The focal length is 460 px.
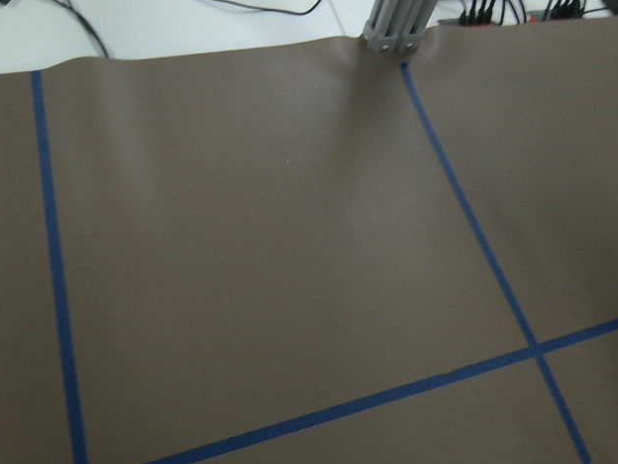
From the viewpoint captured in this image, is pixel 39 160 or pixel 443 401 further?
pixel 39 160

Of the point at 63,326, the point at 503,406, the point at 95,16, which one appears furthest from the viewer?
the point at 95,16

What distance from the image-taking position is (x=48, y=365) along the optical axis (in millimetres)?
370

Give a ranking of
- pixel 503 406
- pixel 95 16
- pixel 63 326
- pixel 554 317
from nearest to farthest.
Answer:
pixel 63 326
pixel 503 406
pixel 554 317
pixel 95 16

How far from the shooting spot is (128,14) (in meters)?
0.629

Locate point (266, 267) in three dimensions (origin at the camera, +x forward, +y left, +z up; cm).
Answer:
(42.2, 3.9, -3.2)

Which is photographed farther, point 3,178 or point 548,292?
point 548,292

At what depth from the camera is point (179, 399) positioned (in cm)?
37.4

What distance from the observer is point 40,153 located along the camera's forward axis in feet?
1.415

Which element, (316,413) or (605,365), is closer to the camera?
(316,413)

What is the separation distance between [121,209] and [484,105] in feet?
1.321

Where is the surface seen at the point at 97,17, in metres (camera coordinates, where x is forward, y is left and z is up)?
(0.620, 0.286, 0.291)

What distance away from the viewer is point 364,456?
1.241ft

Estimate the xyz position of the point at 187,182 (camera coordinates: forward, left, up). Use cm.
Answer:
(44.1, 11.6, 4.7)

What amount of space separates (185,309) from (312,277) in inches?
4.58

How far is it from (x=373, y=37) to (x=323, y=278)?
0.947 ft

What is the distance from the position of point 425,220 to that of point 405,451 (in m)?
0.212

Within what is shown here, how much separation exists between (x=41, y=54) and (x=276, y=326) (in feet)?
1.580

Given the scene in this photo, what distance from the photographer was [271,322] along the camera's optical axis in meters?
0.406

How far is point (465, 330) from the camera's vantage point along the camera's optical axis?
0.426 m

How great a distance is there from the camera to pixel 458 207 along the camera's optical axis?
47.0 centimetres

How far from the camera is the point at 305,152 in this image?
0.469 m

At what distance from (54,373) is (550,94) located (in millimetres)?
585
